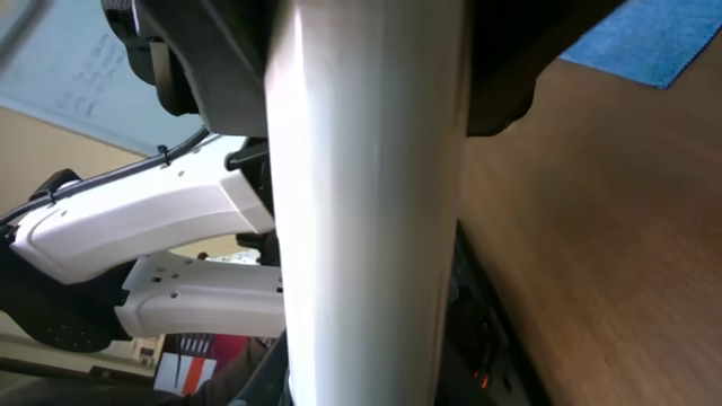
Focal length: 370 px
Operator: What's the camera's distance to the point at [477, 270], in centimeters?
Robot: 45.6 centimeters
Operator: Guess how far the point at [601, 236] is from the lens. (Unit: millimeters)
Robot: 319 millimeters
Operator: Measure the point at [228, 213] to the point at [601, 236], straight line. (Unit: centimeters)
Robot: 30.6 centimeters
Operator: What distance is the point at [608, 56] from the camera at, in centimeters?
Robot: 37.9 centimeters
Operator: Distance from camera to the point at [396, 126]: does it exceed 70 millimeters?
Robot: no
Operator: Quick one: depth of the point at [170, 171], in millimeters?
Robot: 239 millimeters
